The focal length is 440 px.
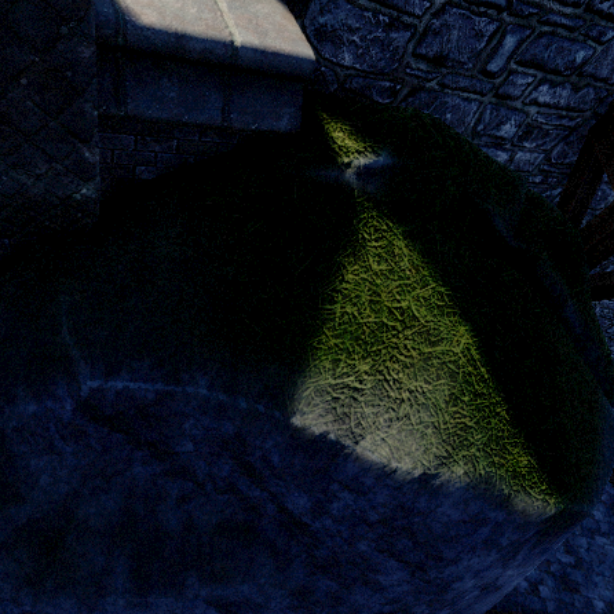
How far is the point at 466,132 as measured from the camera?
4269mm

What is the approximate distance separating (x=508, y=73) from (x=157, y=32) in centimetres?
292

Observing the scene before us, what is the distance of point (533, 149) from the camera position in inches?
191

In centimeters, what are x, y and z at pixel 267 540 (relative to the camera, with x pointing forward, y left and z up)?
(376, 34, -204)

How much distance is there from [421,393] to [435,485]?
26.7 inches

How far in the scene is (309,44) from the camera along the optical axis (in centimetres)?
295

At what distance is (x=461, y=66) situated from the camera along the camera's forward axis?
3598 mm

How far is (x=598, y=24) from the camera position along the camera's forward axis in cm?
370

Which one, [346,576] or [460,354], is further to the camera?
[346,576]

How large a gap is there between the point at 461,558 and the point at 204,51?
410cm

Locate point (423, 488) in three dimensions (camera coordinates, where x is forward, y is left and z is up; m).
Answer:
(3.14, -0.84, -1.32)

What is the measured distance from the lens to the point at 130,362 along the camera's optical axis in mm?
3103

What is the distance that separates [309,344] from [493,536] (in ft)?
6.95

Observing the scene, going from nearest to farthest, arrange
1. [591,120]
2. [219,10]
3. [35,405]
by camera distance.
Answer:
[219,10], [35,405], [591,120]

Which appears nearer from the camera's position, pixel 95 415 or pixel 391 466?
pixel 391 466

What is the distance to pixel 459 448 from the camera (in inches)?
122

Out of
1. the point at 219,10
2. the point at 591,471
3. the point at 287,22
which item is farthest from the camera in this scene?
the point at 591,471

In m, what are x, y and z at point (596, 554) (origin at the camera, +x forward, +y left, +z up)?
(7.49, -5.04, -4.31)

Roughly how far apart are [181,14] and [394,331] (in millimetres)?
2351

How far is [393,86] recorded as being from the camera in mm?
3532

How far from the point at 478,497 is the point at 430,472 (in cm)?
44

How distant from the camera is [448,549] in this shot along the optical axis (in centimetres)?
349

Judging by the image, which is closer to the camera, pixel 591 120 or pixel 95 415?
pixel 95 415
